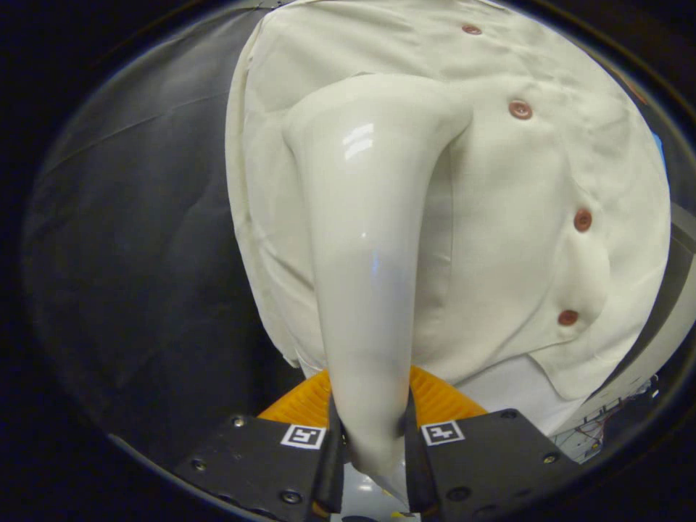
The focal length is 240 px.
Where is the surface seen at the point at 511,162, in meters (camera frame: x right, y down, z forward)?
(0.098, -0.073, 0.109)

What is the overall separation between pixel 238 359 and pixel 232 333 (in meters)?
0.06

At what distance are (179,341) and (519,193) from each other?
0.44m

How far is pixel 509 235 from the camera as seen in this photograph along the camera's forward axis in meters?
0.12

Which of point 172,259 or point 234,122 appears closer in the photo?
point 234,122

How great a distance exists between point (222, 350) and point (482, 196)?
0.41 m

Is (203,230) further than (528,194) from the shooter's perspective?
Yes

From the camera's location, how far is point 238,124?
16.0 cm

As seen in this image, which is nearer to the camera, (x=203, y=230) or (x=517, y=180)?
(x=517, y=180)

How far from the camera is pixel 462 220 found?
13.0cm

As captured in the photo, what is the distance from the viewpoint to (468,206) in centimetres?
12.6

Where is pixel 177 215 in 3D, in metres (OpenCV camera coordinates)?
(-0.245, -0.076, 0.269)

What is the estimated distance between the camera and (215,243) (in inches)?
12.52

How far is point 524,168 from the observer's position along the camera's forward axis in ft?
0.35

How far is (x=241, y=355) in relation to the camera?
1.141ft

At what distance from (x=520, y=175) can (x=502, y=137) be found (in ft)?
0.10

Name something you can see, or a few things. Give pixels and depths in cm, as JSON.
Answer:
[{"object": "shirt", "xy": [528, 217], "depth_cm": 11.6}]

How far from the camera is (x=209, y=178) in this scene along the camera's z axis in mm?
292
